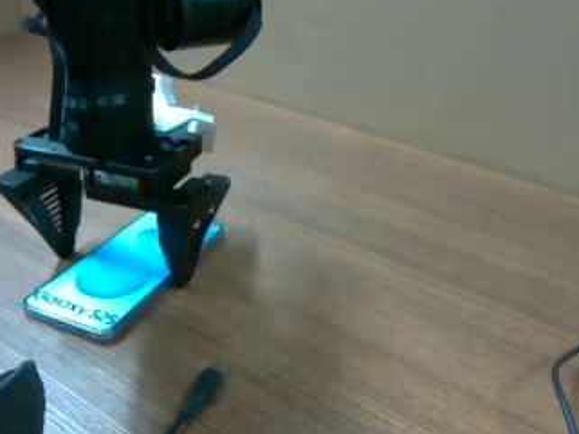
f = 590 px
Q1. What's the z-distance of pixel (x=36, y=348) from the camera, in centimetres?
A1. Approximately 35.7 centimeters.

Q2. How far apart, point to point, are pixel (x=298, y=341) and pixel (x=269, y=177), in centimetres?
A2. Approximately 23.2 centimeters.

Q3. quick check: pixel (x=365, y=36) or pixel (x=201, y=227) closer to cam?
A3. It's pixel (x=201, y=227).

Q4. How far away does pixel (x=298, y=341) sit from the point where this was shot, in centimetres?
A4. Approximately 37.3 centimeters.

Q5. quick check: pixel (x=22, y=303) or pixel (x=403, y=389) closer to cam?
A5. Looks like pixel (x=403, y=389).

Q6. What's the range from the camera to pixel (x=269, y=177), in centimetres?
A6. That's 57.2 centimeters.

